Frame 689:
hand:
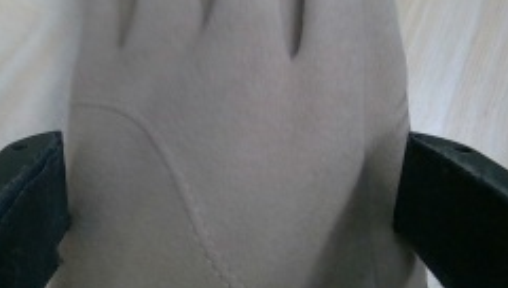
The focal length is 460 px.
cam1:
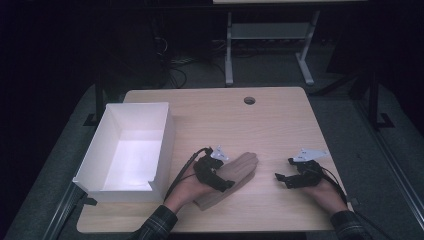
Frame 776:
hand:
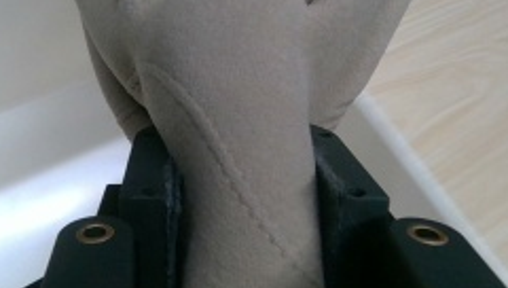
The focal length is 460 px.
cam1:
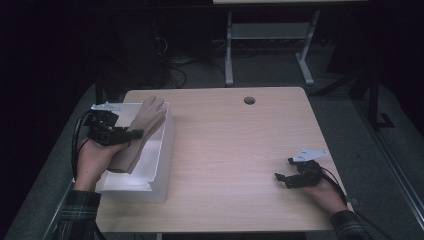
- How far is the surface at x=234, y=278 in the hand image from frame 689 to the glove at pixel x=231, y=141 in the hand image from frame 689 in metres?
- Roughly 0.033 m.
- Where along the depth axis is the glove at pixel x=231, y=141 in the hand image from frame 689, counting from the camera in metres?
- 0.114 m.
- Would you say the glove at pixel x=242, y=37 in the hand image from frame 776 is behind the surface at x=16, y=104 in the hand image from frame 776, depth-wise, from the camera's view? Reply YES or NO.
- NO
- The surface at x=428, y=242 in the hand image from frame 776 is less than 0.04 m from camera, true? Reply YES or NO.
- NO
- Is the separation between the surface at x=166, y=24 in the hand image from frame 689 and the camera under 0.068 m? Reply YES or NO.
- NO
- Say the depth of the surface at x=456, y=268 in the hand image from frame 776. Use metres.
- Approximately 0.069 m.
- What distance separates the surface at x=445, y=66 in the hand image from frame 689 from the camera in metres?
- Maybe 0.161 m.
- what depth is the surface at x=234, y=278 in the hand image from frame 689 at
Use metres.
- I'd estimate 0.099 m.
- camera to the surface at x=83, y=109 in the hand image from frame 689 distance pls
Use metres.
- Approximately 0.113 m.
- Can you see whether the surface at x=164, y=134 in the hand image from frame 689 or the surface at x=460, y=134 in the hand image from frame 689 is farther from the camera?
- My answer is the surface at x=460, y=134 in the hand image from frame 689.
